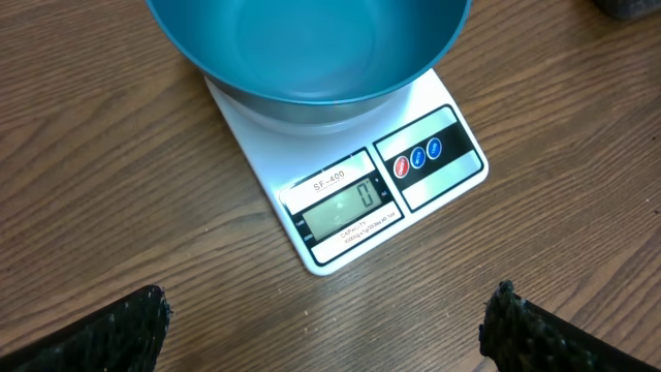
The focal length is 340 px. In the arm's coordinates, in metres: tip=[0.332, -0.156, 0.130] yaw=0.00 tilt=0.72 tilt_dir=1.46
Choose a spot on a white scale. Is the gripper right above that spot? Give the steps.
White scale: at (362, 174)
Going straight down, the gripper lands at: (309, 288)
Offset right in the image ~ 0.033 m
Offset up in the image ~ 0.075 m
Image right, in the arm's axes = (cos(yaw), sin(yaw)) = (cos(0.00), sin(0.00)) = (1.000, 0.000)
Image up, in the arm's axes = (-sin(yaw), cos(yaw)) = (0.000, 1.000)
Move = offset right * image right + offset up * image up = 0.033 * (1.000, 0.000) + 0.075 * (0.000, 1.000) = (0.033, 0.075) m
Goal = tip + move = (0.332, -0.156) + (0.033, 0.075) = (0.365, -0.081) m
Distance to move = sqrt(0.033**2 + 0.075**2) = 0.082 m
Lined up (within 0.02 m)? 0.082 >= 0.02, so no
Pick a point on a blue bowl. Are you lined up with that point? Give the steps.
Blue bowl: at (306, 52)
Going straight down, the gripper lands at: (309, 288)
Offset right in the image ~ -0.008 m
Offset up in the image ~ 0.153 m
Image right, in the arm's axes = (cos(yaw), sin(yaw)) = (cos(0.00), sin(0.00)) = (1.000, 0.000)
Image up, in the arm's axes = (-sin(yaw), cos(yaw)) = (0.000, 1.000)
Move = offset right * image right + offset up * image up = -0.008 * (1.000, 0.000) + 0.153 * (0.000, 1.000) = (-0.008, 0.153) m
Goal = tip + move = (0.332, -0.156) + (-0.008, 0.153) = (0.324, -0.003) m
Distance to move = sqrt((-0.008)**2 + 0.153**2) = 0.153 m
Lined up (within 0.02 m)? 0.153 >= 0.02, so no
